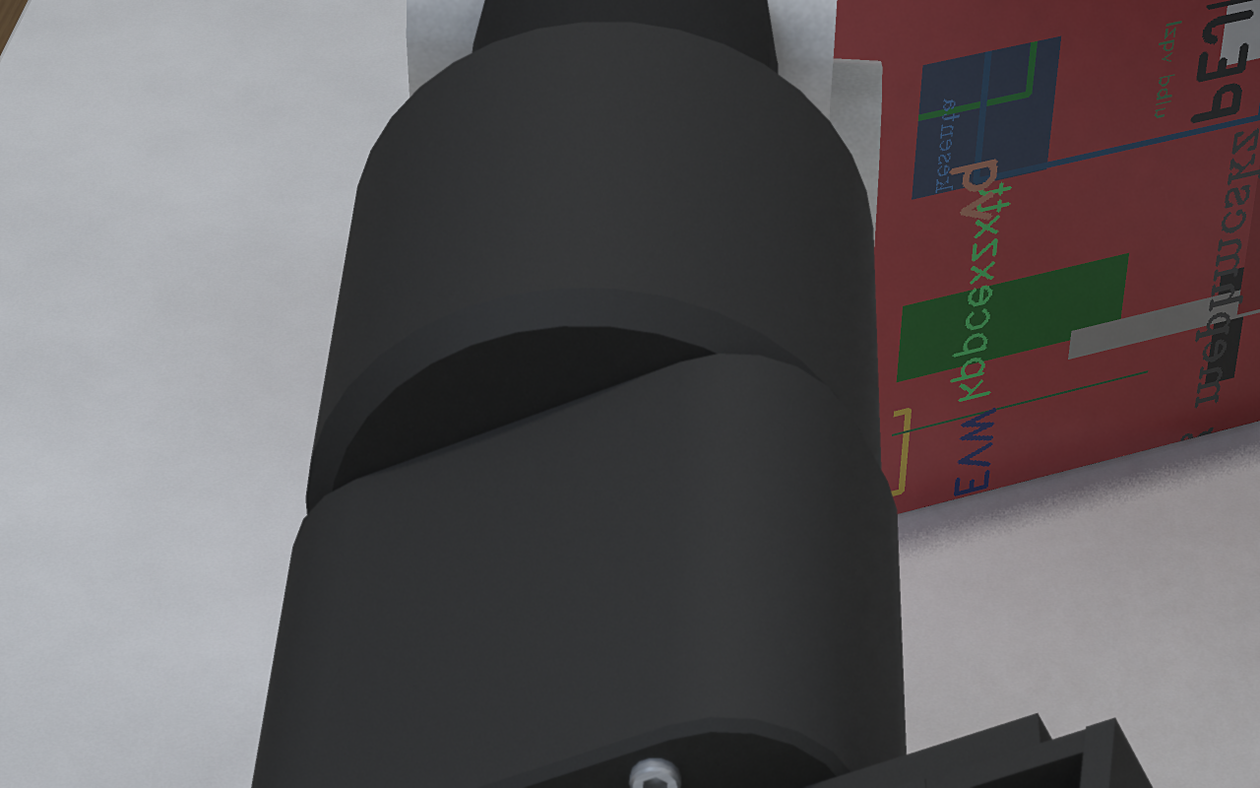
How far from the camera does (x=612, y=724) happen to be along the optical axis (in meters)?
0.35

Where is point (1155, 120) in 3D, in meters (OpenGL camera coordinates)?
(0.122, 0.064, -0.819)

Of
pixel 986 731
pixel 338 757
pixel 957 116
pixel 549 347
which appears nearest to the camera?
pixel 986 731

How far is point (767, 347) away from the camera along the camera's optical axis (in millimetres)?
390

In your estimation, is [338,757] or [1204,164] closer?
[338,757]

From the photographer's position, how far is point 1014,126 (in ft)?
2.63

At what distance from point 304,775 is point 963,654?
0.47m

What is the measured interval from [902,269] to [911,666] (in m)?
0.09

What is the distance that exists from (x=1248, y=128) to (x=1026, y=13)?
0.257ft

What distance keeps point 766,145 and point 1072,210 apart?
41.4 cm

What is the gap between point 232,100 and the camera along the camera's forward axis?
1.00 m

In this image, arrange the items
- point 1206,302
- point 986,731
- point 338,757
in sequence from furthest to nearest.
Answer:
1. point 1206,302
2. point 338,757
3. point 986,731

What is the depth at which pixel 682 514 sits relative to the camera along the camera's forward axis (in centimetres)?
36.7

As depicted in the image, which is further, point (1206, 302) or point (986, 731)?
point (1206, 302)

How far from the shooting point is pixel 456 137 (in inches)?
16.54

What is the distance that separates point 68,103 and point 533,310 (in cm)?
63.7

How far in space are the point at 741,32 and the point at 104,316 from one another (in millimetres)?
478

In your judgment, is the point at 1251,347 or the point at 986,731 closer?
the point at 986,731

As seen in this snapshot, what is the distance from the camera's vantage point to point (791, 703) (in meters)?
0.34

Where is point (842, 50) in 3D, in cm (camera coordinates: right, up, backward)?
(4.6, 7.5, -77.0)

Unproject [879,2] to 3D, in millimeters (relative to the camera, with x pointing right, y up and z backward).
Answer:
(54, 85, -766)

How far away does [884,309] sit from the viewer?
2.685 feet

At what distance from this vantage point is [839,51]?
2.524 ft
